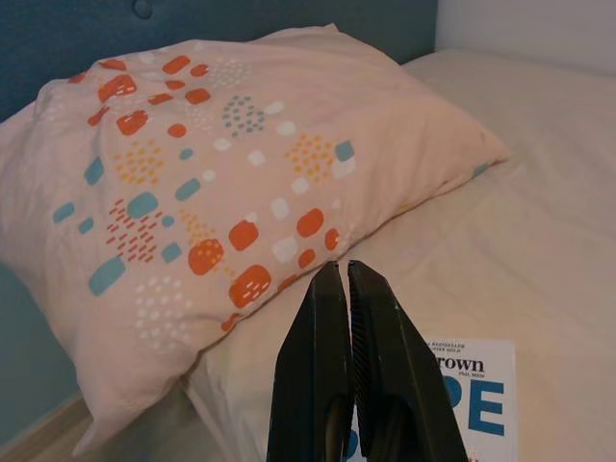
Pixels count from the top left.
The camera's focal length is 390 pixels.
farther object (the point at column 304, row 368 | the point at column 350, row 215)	the point at column 350, row 215
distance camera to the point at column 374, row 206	47.0 centimetres
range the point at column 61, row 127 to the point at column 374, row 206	36.7 centimetres
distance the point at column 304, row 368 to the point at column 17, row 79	55.4 centimetres
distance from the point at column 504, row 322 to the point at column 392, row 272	12.9 centimetres
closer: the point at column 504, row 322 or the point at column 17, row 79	the point at column 504, row 322
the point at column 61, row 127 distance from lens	43.1 centimetres
